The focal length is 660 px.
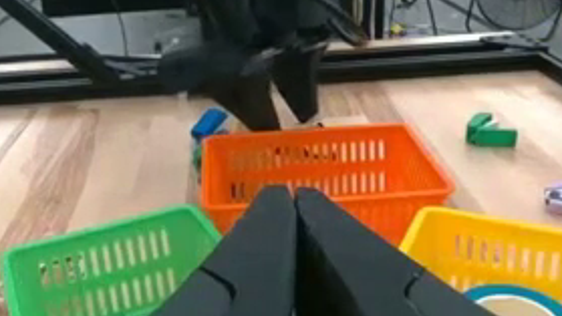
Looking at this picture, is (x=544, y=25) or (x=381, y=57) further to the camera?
(x=544, y=25)

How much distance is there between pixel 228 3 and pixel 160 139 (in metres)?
0.18

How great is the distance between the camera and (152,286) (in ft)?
1.27

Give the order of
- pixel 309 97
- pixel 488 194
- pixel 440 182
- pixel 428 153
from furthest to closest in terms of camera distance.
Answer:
pixel 309 97, pixel 488 194, pixel 428 153, pixel 440 182

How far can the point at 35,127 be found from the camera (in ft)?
2.20

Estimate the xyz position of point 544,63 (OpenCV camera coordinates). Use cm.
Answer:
(30.1, -11.0, 76.6)

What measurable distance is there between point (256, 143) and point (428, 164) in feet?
0.41

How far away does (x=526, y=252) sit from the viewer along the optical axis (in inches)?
14.15

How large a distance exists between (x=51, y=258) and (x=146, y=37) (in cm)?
75.0

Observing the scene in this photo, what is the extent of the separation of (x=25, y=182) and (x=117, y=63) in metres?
0.25

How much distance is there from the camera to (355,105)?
27.23 inches

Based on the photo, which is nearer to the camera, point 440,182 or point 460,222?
point 460,222

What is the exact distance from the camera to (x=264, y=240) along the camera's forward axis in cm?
8.3

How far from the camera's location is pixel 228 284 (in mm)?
71

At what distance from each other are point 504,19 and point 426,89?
9.765 ft

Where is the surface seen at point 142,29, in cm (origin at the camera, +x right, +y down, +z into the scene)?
(-24.3, -22.5, 111.4)

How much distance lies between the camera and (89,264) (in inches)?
14.45

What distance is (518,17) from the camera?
3.46 metres

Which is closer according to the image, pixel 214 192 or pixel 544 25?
pixel 214 192

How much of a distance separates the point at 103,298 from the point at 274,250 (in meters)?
0.32

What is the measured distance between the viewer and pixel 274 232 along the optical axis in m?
0.09

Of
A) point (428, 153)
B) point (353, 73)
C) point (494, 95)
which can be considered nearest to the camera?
point (428, 153)

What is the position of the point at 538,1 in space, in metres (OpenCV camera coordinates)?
(1.344, -0.827, 3.470)
